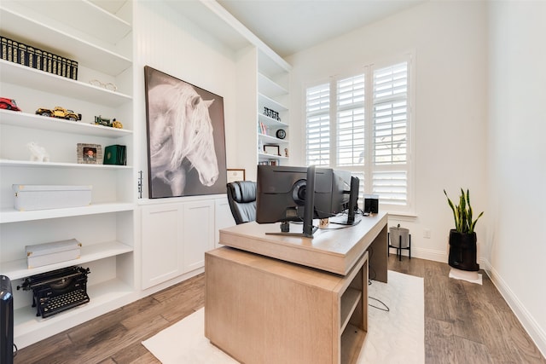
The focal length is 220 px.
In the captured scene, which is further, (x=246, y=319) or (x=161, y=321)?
(x=161, y=321)

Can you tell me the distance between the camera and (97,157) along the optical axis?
2012 millimetres

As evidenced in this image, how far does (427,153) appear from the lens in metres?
2.94

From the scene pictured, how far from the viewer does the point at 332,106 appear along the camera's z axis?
365cm

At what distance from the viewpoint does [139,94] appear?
7.22 feet

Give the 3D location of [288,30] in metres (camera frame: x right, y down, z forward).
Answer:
(0.25, -2.37, 3.42)

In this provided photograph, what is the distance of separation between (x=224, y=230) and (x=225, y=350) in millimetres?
735

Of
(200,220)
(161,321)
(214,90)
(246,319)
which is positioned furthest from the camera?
(214,90)

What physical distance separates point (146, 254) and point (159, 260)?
6.1 inches

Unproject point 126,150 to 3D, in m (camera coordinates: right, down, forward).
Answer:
(-1.39, -0.30, 2.08)

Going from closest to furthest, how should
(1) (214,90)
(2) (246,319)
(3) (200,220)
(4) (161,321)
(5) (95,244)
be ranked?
1. (2) (246,319)
2. (4) (161,321)
3. (5) (95,244)
4. (3) (200,220)
5. (1) (214,90)

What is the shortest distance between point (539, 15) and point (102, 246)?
3.93 m

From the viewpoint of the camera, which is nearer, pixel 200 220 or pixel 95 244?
pixel 95 244

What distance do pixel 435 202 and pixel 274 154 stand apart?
97.5 inches

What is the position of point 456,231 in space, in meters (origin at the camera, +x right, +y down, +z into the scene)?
(2.07, 0.56, 2.47)

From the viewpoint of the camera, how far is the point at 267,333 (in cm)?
115

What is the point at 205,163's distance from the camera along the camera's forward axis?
9.15 ft

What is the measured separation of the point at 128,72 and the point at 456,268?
4000mm

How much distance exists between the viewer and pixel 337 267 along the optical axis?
1.03 m

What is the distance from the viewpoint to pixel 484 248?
2.65 meters

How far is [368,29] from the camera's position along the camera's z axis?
3344mm

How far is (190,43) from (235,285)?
2.89m

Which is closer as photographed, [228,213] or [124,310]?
[124,310]
